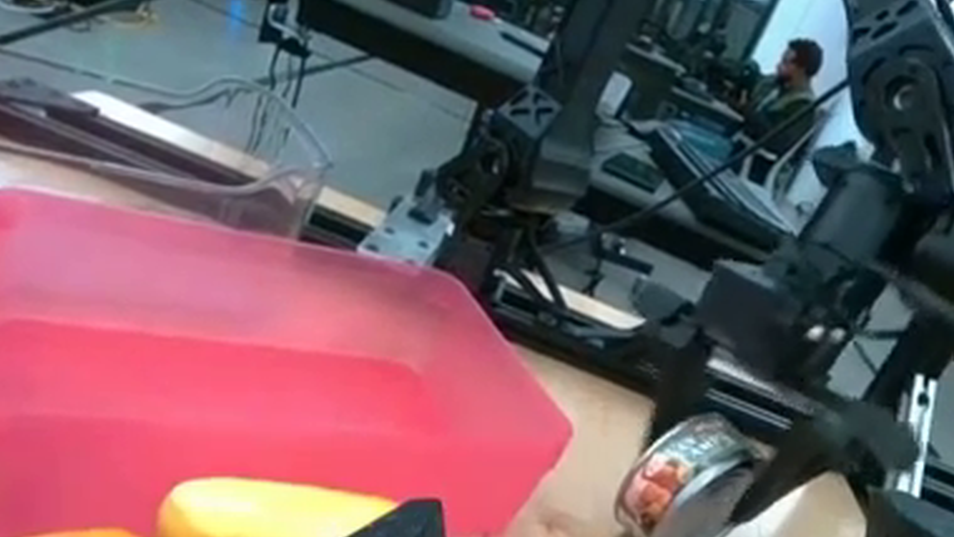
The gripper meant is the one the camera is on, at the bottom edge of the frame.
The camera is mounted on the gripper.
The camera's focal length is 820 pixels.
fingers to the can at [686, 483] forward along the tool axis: 284 mm.
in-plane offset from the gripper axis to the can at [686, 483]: Right by 45 mm, then down by 140 mm.
